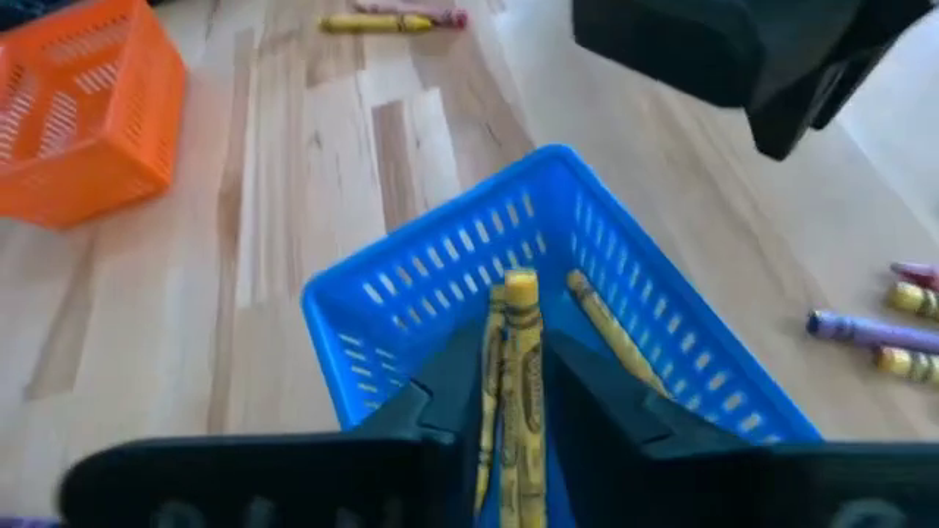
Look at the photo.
**move needed by the fingertips to reach the blue basket at column 539, row 219, gripper frame
(in centimeters)**
1.4 cm right, then 0.4 cm up, then 9.4 cm forward

**In gripper-forward terms, how far away is the yellow crayon at column 602, row 314 from the tips, in centimeters?**
7.7 cm

**If you want to line up with the yellow crayon at column 602, row 314, is it a left or a right move?**
right

